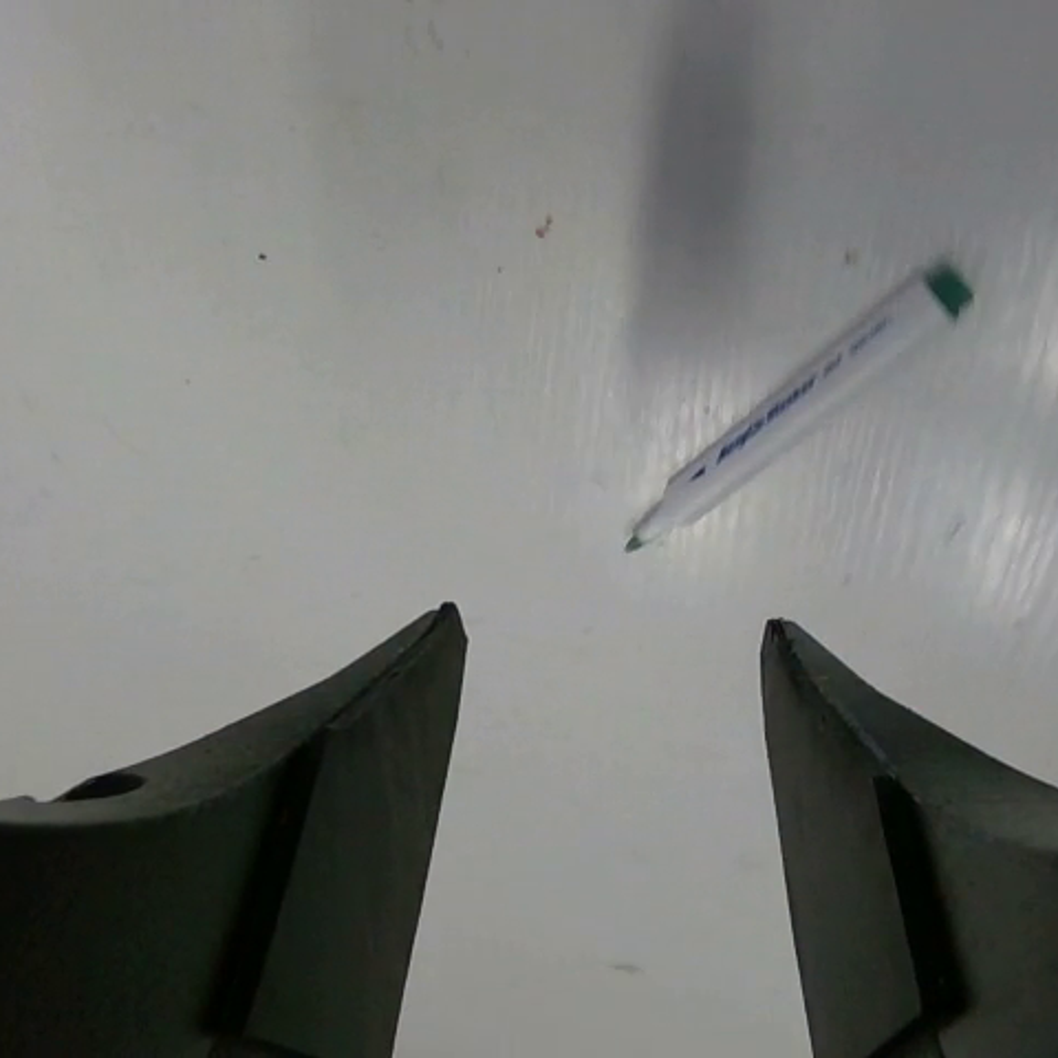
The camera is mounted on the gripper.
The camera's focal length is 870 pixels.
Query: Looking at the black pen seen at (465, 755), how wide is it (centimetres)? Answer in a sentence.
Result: I can't see the black pen here.
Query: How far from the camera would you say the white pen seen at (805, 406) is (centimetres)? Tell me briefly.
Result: Looks like 22.1 cm.
